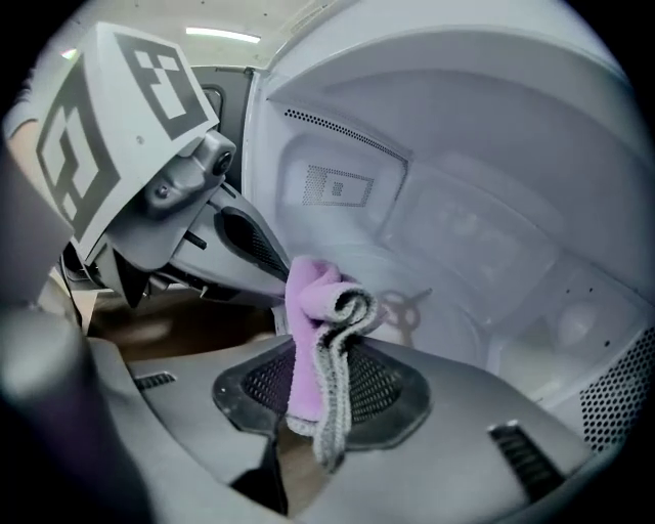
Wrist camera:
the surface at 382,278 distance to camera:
238 millimetres
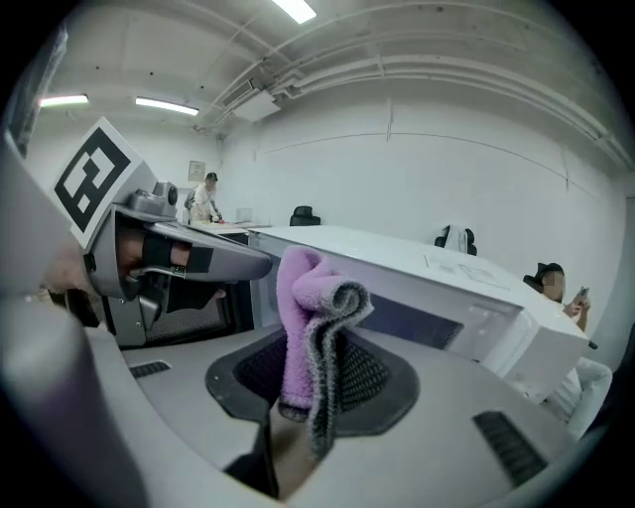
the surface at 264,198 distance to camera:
2738 millimetres
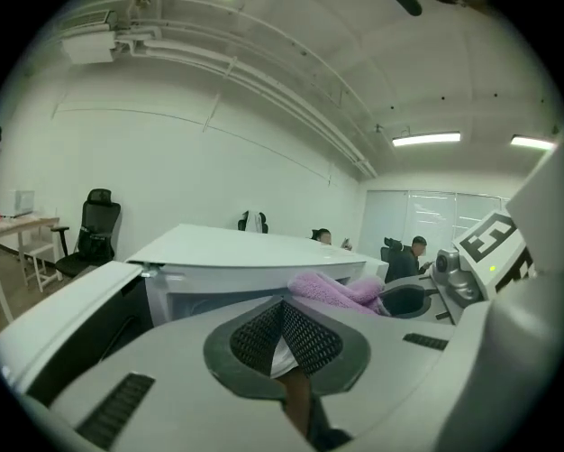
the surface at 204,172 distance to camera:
1490 millimetres
